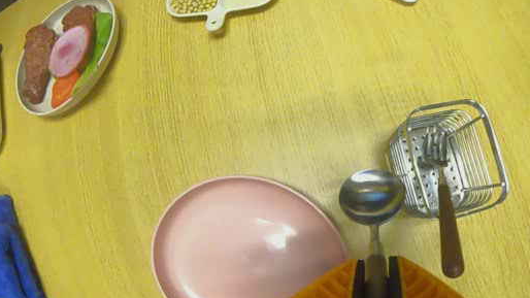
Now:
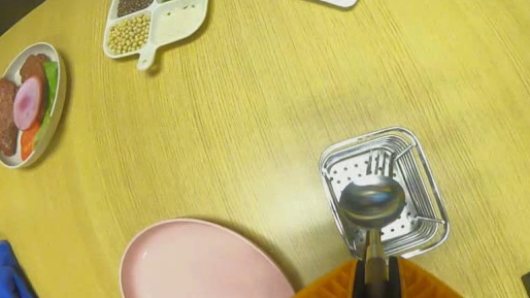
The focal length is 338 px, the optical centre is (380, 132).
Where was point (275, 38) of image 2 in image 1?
[343, 21]
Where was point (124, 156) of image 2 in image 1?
[176, 112]
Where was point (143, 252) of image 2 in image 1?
[186, 211]
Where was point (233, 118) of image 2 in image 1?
[299, 86]
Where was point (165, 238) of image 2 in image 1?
[215, 197]
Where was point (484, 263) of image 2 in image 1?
[513, 241]
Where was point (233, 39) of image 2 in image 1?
[302, 15]
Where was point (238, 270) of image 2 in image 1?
[291, 235]
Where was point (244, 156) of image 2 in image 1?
[308, 122]
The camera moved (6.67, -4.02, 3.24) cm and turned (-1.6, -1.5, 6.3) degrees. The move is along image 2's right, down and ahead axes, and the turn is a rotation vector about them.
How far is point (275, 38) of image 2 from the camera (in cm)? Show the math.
Same point in image 1: (343, 21)
Lens distortion: too large to triangulate
Estimated depth ≈ 36.2 cm
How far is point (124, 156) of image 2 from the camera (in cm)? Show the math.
Same point in image 1: (176, 112)
Lens distortion: too large to triangulate
Estimated depth ≈ 29.6 cm
